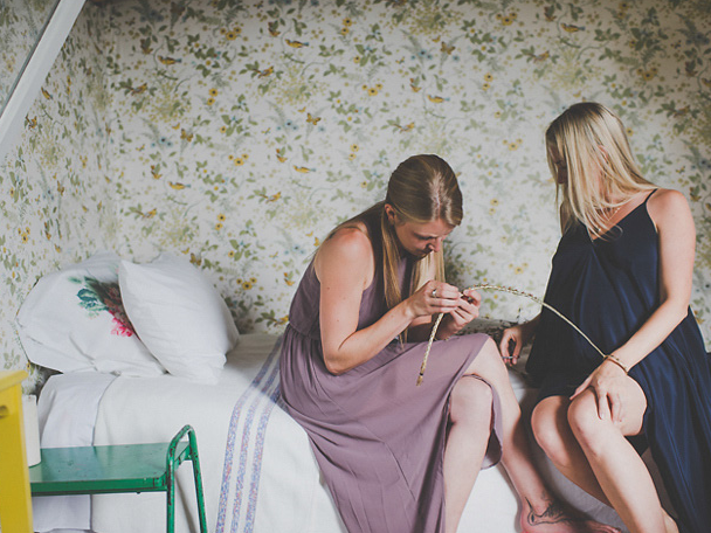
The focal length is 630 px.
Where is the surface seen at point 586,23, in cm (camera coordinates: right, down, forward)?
(90, -95, 245)

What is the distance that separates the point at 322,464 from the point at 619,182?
42.3 inches

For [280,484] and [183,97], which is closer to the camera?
[280,484]

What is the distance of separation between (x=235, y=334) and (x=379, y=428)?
0.88 meters

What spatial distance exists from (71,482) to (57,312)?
645mm

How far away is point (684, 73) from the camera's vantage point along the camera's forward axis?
8.02 ft

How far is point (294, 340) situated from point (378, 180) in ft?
3.16

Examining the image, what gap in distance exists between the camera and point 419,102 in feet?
8.17

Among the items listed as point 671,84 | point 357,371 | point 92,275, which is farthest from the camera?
point 671,84

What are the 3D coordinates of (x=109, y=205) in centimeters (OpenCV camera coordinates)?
(-100, -25, 254)

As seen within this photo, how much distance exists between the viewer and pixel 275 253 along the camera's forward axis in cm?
258

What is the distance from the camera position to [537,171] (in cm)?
249

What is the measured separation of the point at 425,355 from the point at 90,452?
892 millimetres

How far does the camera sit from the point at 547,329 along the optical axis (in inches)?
71.6

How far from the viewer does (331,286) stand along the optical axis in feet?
5.12

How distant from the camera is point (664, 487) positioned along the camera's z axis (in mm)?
1500

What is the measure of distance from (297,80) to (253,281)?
32.8 inches

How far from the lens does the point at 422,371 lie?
1530mm

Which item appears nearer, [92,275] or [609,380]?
[609,380]

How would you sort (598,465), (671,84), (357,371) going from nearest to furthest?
1. (598,465)
2. (357,371)
3. (671,84)

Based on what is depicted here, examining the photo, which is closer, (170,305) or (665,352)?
(665,352)

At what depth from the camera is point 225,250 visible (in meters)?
2.58

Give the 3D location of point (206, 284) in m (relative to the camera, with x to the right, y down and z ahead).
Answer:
(-0.52, 0.06, 2.21)
